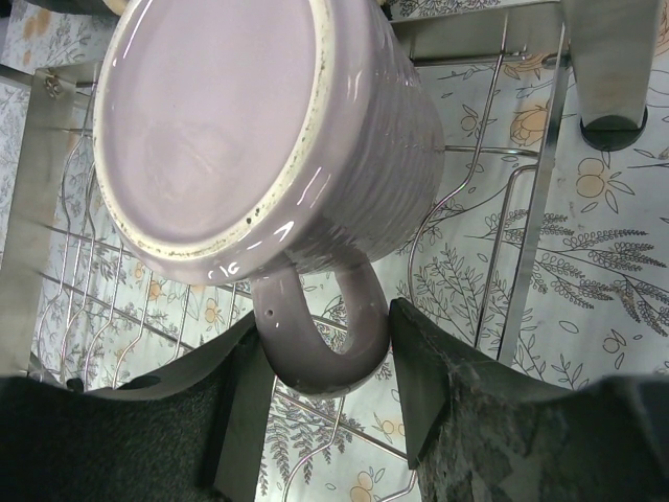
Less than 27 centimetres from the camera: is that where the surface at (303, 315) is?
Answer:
Yes.
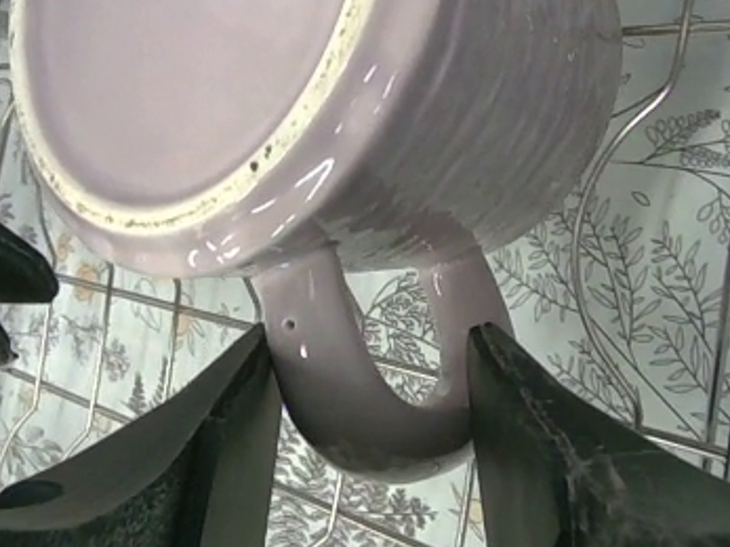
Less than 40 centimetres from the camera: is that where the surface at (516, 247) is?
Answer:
Yes.
